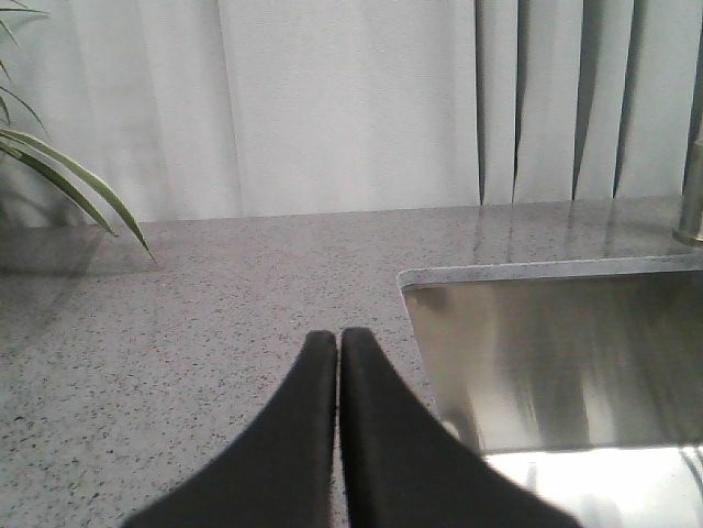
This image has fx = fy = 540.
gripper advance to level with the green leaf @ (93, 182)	32cm
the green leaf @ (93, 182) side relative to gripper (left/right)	left
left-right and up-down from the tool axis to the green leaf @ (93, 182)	left: 18cm, down: 4cm
